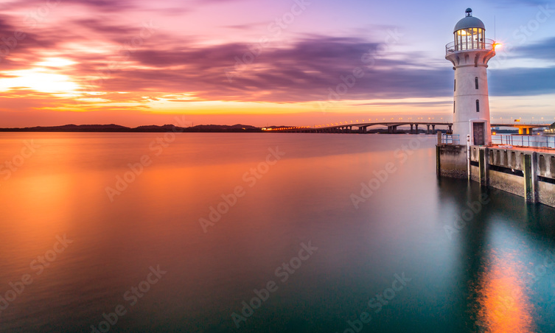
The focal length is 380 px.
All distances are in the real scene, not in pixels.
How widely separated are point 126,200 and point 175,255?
12.3 m

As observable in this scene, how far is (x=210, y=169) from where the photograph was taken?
43.0 metres

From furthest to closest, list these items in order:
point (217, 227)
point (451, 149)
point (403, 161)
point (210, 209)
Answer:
1. point (403, 161)
2. point (451, 149)
3. point (210, 209)
4. point (217, 227)

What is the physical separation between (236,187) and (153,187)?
6.08m

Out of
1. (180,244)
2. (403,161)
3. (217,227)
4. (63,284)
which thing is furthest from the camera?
(403,161)

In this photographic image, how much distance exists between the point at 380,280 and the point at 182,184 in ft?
76.7

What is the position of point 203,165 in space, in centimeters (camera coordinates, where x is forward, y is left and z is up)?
(4710, 895, 12)

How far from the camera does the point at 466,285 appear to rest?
946 cm

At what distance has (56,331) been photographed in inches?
319

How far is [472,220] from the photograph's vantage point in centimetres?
1608

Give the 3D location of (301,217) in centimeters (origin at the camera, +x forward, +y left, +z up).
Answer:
(1858, -122, -252)

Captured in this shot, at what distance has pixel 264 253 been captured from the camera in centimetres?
1300

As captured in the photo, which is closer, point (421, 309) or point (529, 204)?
point (421, 309)

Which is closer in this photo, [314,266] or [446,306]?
[446,306]

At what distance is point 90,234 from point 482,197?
63.6ft

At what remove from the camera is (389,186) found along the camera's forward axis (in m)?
27.7

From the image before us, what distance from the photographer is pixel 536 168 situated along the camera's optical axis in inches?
630

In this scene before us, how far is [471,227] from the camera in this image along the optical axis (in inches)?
595

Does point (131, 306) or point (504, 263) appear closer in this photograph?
point (131, 306)

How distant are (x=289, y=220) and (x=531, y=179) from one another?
11.3m

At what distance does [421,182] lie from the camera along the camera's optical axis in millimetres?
28894

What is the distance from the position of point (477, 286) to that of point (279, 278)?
520 cm

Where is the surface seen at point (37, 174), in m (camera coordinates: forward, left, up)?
(38.50, 22.90, -0.75)
